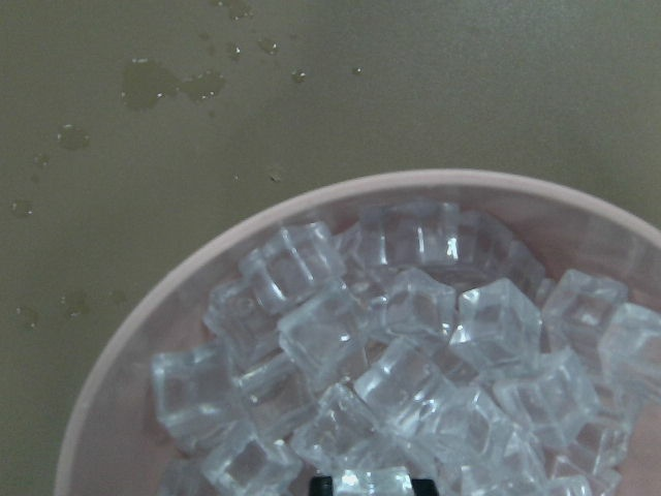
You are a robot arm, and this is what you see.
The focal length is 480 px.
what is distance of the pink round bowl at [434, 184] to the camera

Roughly 0.117 m.

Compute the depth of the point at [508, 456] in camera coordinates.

Roughly 0.164 m.

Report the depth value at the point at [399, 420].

Roughly 0.160 m.

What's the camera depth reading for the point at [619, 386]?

Roughly 0.152 m.

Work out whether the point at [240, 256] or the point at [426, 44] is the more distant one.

The point at [426, 44].

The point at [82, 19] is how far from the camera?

Roughly 0.196 m.

